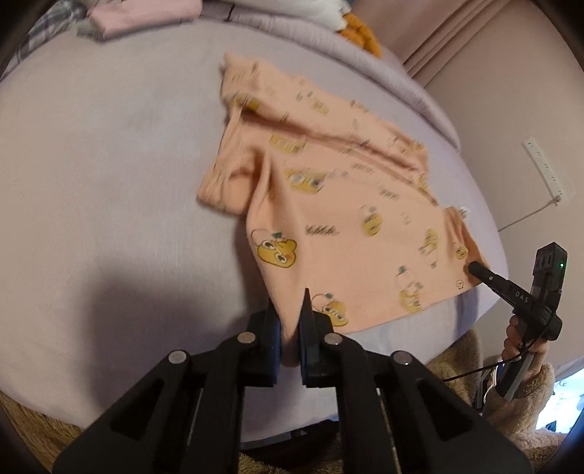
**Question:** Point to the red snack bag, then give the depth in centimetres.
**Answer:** I'd need a view that shows the red snack bag, and this one doesn't.

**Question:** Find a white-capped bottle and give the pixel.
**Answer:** There isn't a white-capped bottle in this view.

